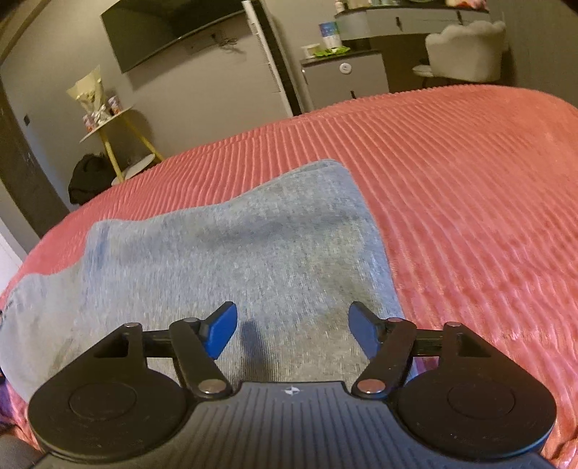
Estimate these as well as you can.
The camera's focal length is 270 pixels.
measured depth of the pink ribbed bedspread at 470,188: 216 millimetres
farther from viewpoint the spot at pixel 417,86 vs the spot at pixel 456,220: the spot at pixel 417,86
the spot at pixel 133,107 to the spot at pixel 373,44 dist: 1687 millimetres
the spot at pixel 320,300 vs the spot at pixel 315,73 nearer: the spot at pixel 320,300
shallower of the spot at pixel 133,107 and the spot at pixel 373,44: the spot at pixel 373,44
the pink ribbed bedspread at 470,188–the spot at pixel 456,220 distance: 54 millimetres
